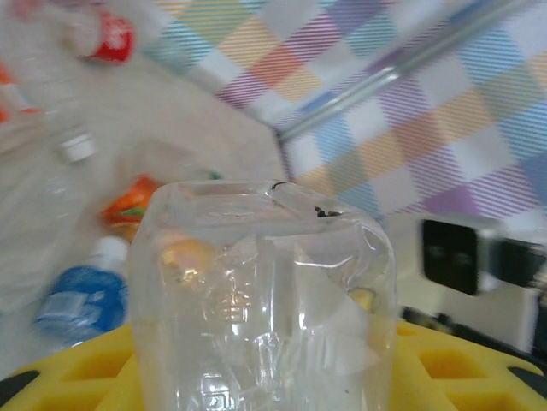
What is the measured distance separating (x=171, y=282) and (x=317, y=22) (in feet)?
2.066

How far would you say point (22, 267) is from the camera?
23.8 cm

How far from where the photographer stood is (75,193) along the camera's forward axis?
350 millimetres

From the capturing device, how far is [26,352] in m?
0.264

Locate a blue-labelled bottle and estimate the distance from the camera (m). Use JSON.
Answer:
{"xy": [81, 300], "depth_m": 0.257}

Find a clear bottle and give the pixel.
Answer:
[266,292]

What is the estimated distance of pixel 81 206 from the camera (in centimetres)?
35.0

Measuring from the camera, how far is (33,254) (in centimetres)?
24.8

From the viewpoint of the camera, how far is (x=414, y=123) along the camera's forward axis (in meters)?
0.727

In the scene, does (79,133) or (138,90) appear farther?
(138,90)

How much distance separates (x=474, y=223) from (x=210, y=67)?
551 mm

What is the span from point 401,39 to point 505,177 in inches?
13.44

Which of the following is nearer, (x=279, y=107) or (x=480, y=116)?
(x=480, y=116)

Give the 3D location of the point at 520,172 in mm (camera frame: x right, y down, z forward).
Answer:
(462, -63, 610)

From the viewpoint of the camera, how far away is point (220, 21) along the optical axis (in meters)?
0.533

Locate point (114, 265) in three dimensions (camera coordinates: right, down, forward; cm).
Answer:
(-13.7, 5.3, 29.9)

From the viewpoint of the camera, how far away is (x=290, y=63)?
0.666m

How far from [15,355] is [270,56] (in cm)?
58.3
